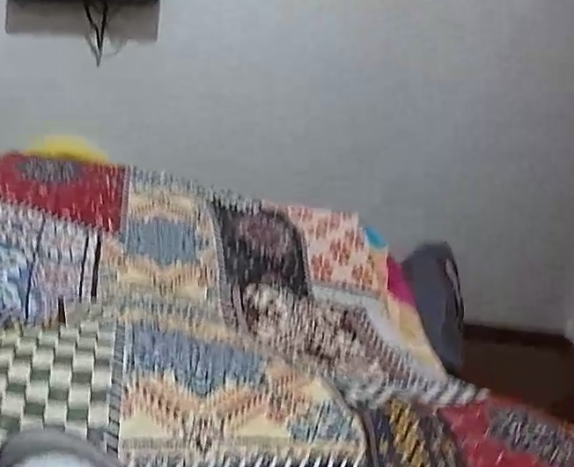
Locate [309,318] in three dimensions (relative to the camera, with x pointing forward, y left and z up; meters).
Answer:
(0.741, -0.032, -0.115)

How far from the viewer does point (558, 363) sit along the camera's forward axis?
6.935 feet

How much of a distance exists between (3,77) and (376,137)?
1.108 m

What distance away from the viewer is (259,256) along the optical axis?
801 mm

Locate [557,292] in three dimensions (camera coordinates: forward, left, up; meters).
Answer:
(2.129, -1.185, -0.176)

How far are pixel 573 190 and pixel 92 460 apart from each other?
2.153m

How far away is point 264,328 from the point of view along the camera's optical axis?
685mm

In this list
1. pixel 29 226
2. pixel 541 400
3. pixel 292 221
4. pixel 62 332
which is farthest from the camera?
pixel 541 400

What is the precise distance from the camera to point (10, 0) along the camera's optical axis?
4.146ft

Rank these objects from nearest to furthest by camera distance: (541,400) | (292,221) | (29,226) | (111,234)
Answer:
(29,226), (111,234), (292,221), (541,400)

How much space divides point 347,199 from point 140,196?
997 millimetres

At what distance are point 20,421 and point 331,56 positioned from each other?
1.459 m

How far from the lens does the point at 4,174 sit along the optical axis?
2.381 feet

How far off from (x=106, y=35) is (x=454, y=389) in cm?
126.6

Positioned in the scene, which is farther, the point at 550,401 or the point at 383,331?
the point at 550,401

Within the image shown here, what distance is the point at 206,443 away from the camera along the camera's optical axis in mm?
324

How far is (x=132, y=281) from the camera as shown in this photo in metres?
0.672

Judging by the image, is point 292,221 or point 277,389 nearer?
point 277,389

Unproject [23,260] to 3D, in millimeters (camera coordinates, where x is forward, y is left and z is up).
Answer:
(626, 329, -26)

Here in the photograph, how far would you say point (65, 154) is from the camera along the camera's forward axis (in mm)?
1454

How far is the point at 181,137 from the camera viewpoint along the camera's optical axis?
154.0 cm

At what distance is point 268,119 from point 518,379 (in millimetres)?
1299

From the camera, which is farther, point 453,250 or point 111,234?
point 453,250
